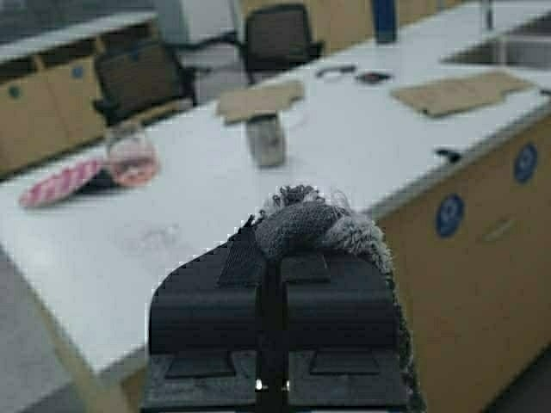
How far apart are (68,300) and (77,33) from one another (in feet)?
13.14

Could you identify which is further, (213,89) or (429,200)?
(213,89)

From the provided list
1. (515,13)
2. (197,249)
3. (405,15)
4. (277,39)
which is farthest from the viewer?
(405,15)

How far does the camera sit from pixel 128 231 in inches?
41.34

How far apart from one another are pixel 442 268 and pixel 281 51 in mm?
1956

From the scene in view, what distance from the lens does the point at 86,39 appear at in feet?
14.31

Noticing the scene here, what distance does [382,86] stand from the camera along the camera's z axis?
5.244 feet

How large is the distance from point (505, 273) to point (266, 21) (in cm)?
199.5

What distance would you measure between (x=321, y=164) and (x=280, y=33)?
6.228 feet

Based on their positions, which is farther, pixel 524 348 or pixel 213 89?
pixel 213 89

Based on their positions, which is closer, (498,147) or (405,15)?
(498,147)

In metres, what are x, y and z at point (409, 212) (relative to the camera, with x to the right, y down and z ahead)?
(0.218, 0.036, 1.083)

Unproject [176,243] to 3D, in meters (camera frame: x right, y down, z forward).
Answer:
(-0.210, 0.088, 0.972)

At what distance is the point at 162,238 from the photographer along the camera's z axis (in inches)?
39.32

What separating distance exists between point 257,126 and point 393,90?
0.51m

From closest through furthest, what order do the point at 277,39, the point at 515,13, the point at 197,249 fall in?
the point at 197,249 < the point at 515,13 < the point at 277,39

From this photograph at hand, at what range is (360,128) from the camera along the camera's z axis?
132.3cm

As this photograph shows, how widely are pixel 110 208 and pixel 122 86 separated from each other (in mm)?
1546

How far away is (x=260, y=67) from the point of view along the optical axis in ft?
9.69

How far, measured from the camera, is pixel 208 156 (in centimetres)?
133.9

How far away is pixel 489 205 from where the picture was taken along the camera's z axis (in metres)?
1.28

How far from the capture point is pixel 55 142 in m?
4.35

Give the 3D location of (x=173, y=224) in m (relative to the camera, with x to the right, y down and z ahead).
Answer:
(-0.231, 0.057, 1.041)
